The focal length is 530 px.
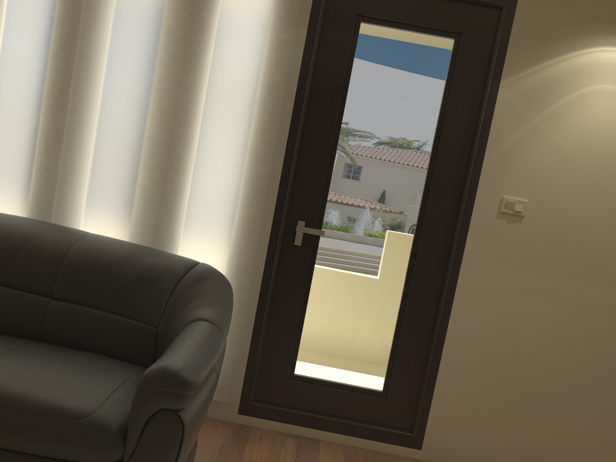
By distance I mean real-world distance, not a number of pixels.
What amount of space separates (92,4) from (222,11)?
67 centimetres

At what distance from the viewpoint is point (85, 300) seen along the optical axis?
2408 mm

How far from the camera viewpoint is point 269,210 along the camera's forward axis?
9.11 ft

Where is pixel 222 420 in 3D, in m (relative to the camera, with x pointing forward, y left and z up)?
(2.90, 0.46, -1.03)

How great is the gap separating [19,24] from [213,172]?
1.25 metres

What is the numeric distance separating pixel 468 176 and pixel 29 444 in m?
2.24

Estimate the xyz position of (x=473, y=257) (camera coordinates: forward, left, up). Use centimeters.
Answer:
(278, -86, -14)

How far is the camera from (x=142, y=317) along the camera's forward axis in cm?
240

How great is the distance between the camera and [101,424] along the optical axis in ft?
6.02

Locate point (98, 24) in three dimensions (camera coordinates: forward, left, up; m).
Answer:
(2.73, 1.07, 1.05)

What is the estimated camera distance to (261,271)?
280 centimetres

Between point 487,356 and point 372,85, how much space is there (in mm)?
1550

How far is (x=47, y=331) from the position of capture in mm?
2402

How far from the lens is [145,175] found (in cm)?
279

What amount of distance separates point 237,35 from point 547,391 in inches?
96.8

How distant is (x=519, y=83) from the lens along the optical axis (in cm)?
270

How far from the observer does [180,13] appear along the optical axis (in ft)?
8.89

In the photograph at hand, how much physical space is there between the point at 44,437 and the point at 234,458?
985 mm
